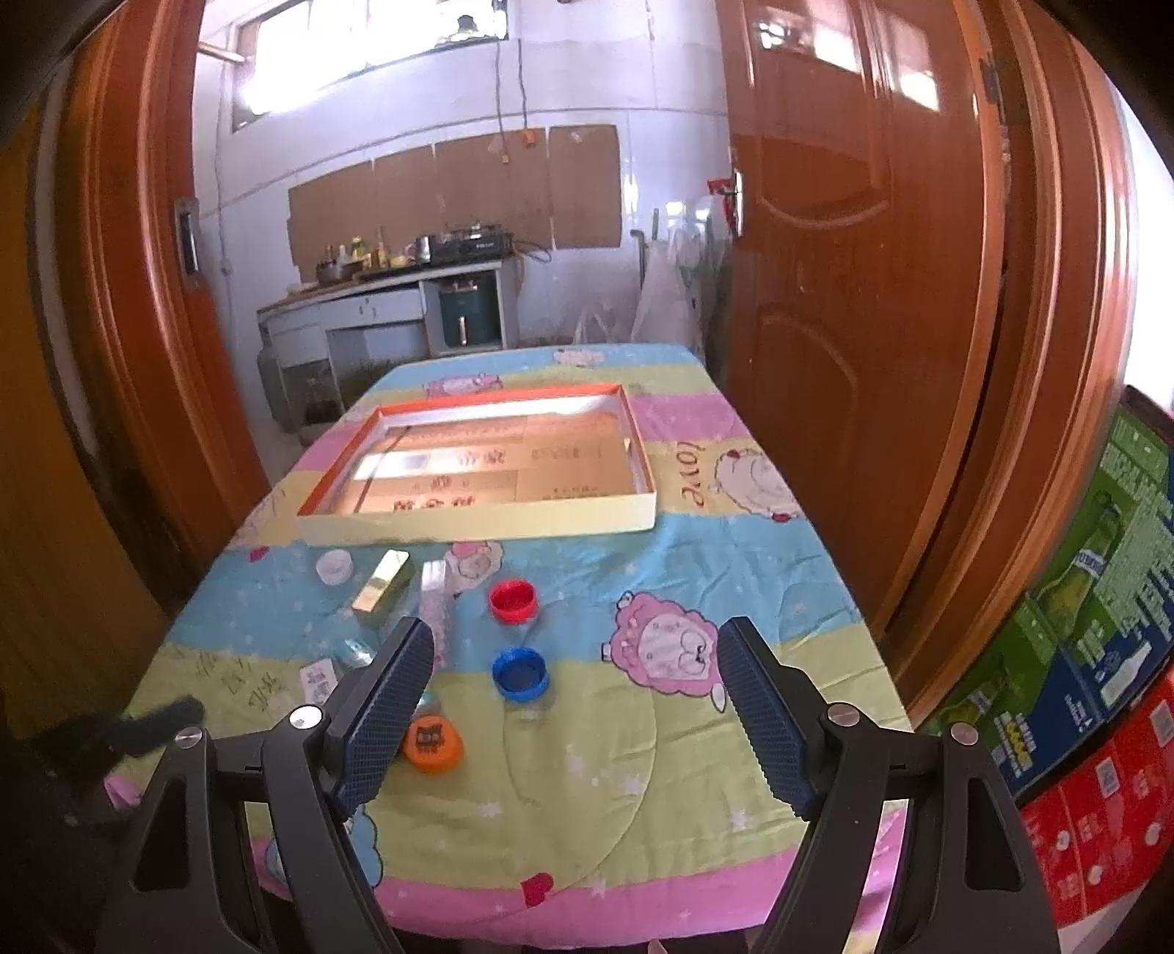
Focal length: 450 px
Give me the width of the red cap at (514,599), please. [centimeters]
approximately 3.2 centimeters

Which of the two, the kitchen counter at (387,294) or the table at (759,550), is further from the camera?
the kitchen counter

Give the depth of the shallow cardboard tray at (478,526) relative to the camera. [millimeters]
approximately 336 millimeters

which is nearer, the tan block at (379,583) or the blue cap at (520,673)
the blue cap

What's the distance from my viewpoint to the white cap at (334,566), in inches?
approximately 12.3 inches

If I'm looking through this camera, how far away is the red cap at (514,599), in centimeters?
approximately 28.9 centimeters

